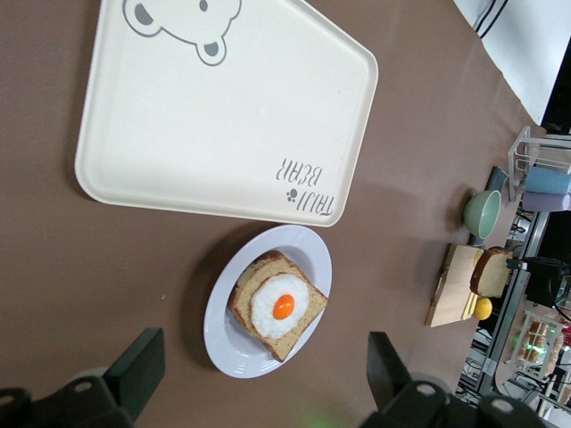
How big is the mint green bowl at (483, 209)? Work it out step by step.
Physical size ≈ 11.5 cm
Opposite edges: (473, 233), (489, 191)
Size in the image = √((489 − 473)² + (233 − 191)²) = 45 px
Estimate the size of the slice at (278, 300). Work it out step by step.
Physical size ≈ 10.7 cm
Opposite edges: (248, 332), (303, 274)
Size in the image = √((303 − 248)² + (332 − 274)²) = 80 px
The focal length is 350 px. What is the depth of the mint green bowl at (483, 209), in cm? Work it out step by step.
Depth = focal length × physical size ÷ size in the image = 350 × 11.5 ÷ 45 = 89.4 cm
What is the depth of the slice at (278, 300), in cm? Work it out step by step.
Depth = focal length × physical size ÷ size in the image = 350 × 10.7 ÷ 80 = 46.8 cm
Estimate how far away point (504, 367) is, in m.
1.81
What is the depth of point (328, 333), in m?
0.63
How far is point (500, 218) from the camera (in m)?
1.11
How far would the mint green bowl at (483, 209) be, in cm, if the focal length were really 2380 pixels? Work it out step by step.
Depth = focal length × physical size ÷ size in the image = 2380 × 11.5 ÷ 45 = 608.2 cm
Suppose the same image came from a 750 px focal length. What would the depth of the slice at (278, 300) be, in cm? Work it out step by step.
Depth = focal length × physical size ÷ size in the image = 750 × 10.7 ÷ 80 = 100.3 cm
